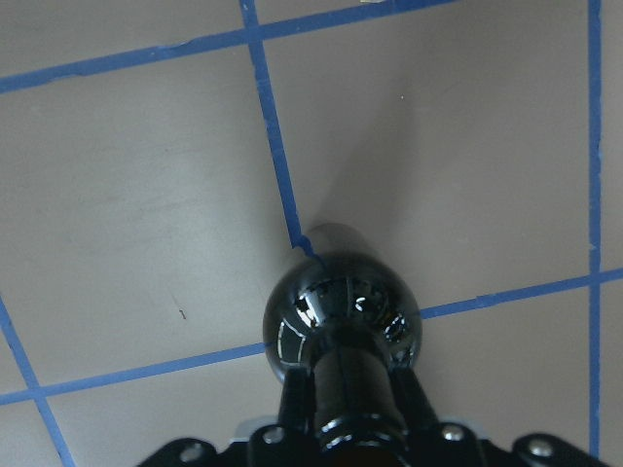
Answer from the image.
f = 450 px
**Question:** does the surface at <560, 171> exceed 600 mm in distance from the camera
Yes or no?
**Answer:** no

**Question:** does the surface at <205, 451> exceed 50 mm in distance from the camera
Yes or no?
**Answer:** yes

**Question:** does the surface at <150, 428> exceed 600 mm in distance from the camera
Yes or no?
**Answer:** no

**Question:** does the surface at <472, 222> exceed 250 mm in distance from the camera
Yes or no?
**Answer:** yes

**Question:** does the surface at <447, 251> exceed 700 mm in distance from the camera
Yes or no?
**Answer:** no

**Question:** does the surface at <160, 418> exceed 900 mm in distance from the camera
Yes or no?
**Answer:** no

